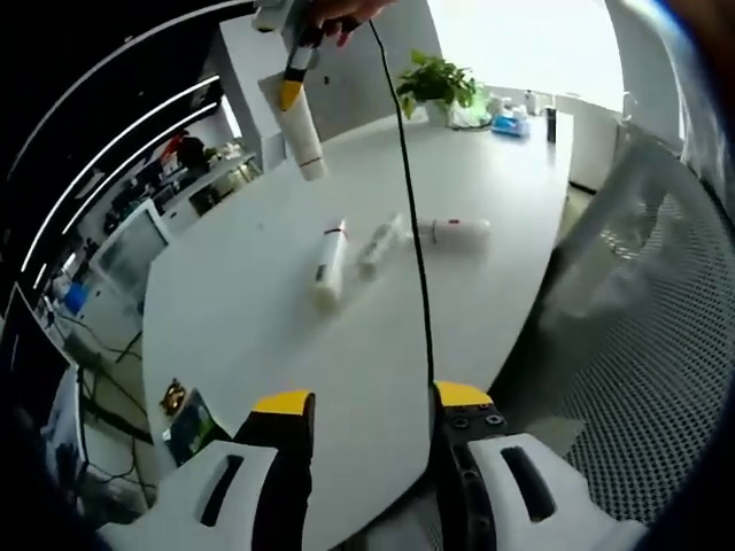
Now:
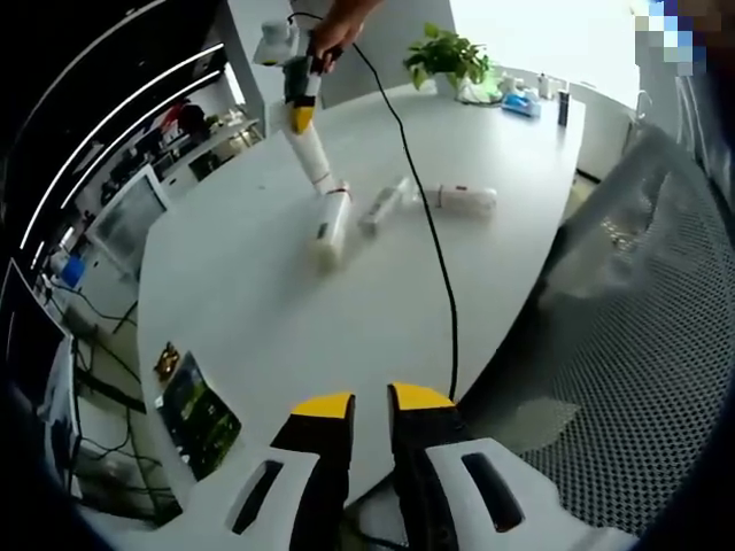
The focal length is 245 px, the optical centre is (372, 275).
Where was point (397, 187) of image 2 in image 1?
[392, 224]
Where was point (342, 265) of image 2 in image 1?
[341, 307]
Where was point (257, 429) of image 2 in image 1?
hidden
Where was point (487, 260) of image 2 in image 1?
[482, 293]
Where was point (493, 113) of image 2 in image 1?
[483, 136]
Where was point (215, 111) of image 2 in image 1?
[213, 144]
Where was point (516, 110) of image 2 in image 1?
[505, 132]
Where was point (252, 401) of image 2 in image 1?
hidden
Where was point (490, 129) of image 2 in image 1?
[481, 154]
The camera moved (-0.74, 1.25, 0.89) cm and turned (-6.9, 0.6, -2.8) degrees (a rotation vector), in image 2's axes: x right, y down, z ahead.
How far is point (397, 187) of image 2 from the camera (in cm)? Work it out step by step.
Match in image 1: (392, 224)
Lens distortion: small
Without the rotation = (392, 224) rotated by (6.9, -0.6, 2.8) degrees = (393, 193)
Shift in y = 193 − 187 = 6 px, too small to triangulate
Depth ≈ 33.9 cm
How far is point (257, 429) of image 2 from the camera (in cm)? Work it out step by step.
Match in image 1: hidden, so can't triangulate
Depth ≈ 18.9 cm
